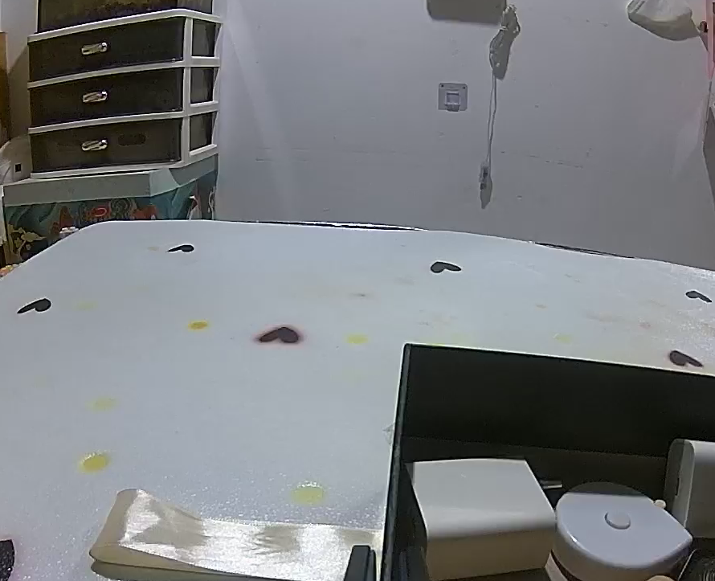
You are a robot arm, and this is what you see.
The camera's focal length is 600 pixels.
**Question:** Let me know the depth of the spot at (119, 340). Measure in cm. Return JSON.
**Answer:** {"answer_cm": 38.2}

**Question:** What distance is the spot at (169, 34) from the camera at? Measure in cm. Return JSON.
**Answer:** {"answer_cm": 93.6}

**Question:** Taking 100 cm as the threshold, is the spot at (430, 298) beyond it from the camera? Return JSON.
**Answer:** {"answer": false}

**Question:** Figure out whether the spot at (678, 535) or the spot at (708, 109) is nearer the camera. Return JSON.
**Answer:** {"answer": "spot at (678, 535)"}

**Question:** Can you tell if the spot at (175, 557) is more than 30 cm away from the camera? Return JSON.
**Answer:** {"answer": false}

